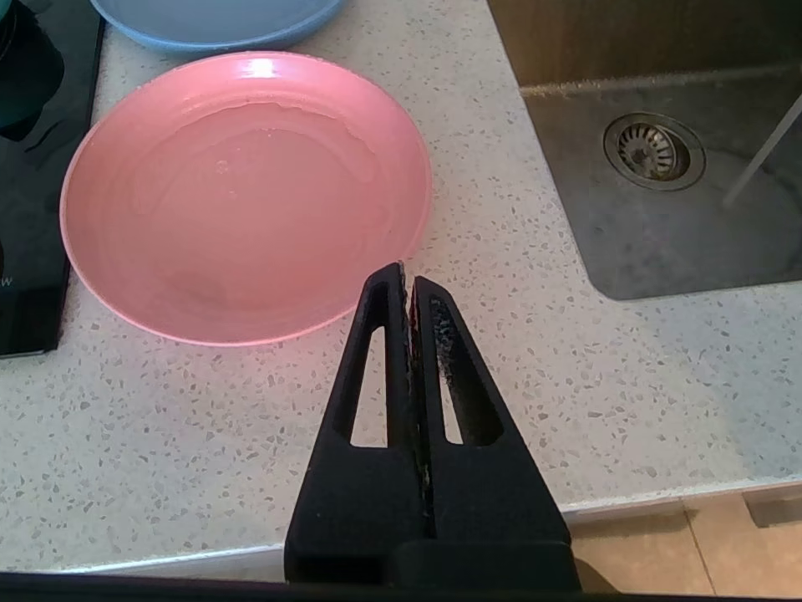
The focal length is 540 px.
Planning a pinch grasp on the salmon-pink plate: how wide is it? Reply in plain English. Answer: Something like 20.3 cm.
